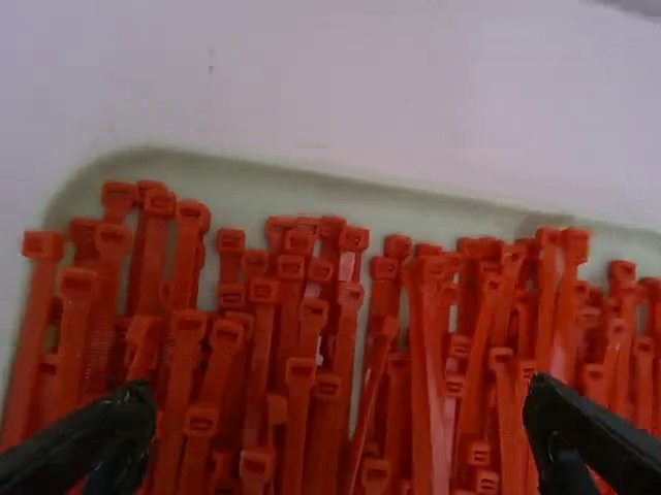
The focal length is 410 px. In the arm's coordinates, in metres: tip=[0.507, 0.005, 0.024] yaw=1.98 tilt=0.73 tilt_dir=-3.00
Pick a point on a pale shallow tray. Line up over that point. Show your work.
Pale shallow tray: pixel (242, 193)
Where the gripper would land: (318, 386)
Error right in the picture ~ -0.026 m
Error up in the picture ~ 0.066 m
Picture right, in the arm's axes = (cos(yaw), sin(yaw)) = (cos(1.98), sin(1.98)) = (-0.398, 0.917)
Picture up, in the arm's axes = (-sin(yaw), cos(yaw)) = (-0.917, -0.398)
Move = error right * picture right + error up * picture up = -0.026 * (-0.398, 0.917) + 0.066 * (-0.917, -0.398) = (-0.050, -0.050) m
Target = tip + move = (0.507, 0.005) + (-0.050, -0.050) = (0.457, -0.045) m
Distance to move = sqrt((-0.050)**2 + (-0.050)**2) = 0.071 m
Lined up before the move (within 0.02 m)? 0.071 >= 0.02, so no
